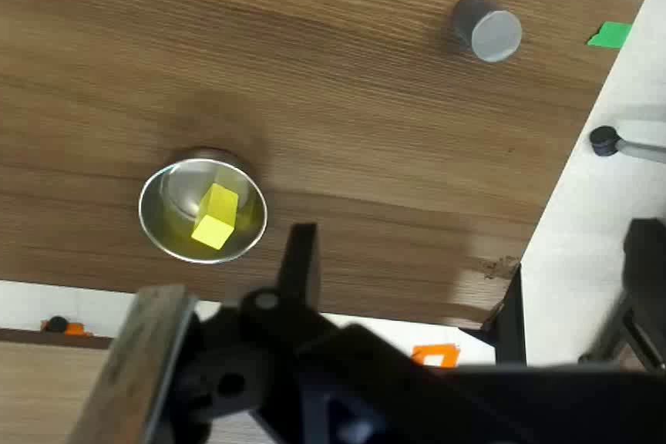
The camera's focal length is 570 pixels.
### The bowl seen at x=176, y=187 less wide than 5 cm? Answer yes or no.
No

